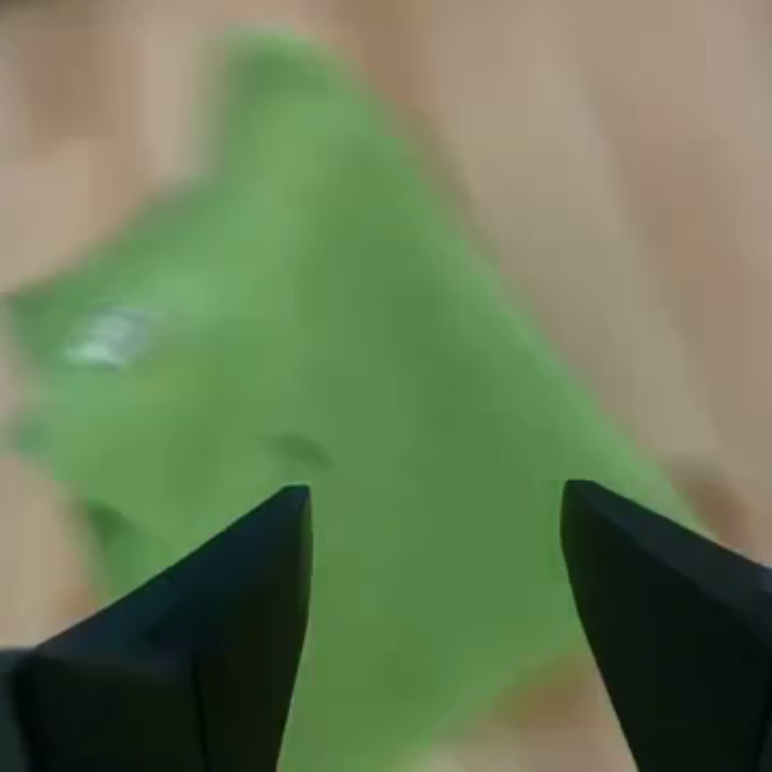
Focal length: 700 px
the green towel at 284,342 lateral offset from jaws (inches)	1.5 to the left
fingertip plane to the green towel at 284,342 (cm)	11.5
